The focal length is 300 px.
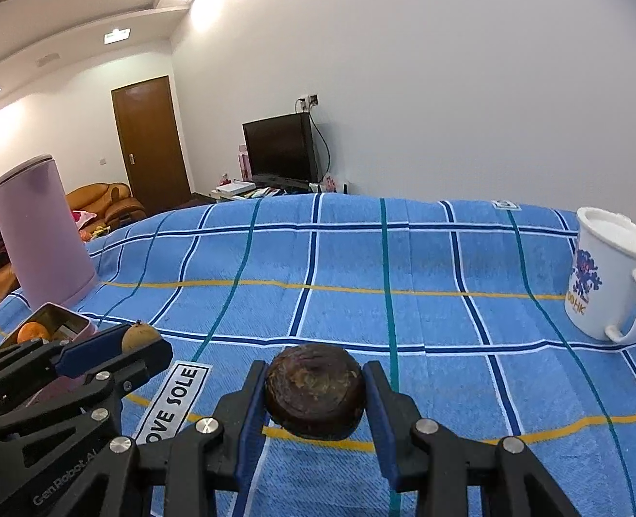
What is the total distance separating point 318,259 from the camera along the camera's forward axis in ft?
1.057

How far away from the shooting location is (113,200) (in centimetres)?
303.5

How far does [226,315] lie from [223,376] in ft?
0.255

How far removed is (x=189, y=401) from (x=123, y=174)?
4.472 meters

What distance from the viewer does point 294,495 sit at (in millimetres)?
116

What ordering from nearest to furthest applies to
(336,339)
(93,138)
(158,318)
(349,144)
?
(336,339)
(158,318)
(349,144)
(93,138)

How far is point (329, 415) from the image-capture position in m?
0.093

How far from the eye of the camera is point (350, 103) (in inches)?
58.98

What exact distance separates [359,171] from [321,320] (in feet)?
5.025

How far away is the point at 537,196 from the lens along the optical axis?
0.932 metres

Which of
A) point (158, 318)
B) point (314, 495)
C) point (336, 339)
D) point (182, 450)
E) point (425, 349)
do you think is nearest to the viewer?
point (182, 450)

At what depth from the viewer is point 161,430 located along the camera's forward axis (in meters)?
0.157

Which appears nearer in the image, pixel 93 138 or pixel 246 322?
pixel 246 322

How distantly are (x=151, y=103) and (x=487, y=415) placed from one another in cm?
477.0

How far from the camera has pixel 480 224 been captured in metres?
0.292

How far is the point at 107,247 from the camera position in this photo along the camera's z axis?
424 millimetres

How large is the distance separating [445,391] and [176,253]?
1.121 ft

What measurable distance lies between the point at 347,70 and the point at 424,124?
557mm

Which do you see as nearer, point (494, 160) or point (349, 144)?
point (494, 160)

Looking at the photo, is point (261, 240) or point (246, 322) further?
point (261, 240)

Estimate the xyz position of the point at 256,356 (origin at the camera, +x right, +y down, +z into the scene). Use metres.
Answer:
(-0.047, 0.075, 0.217)

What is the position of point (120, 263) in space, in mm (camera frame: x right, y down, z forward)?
(-307, -1, 392)

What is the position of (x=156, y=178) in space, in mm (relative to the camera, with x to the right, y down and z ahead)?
(-2367, -1250, 3834)
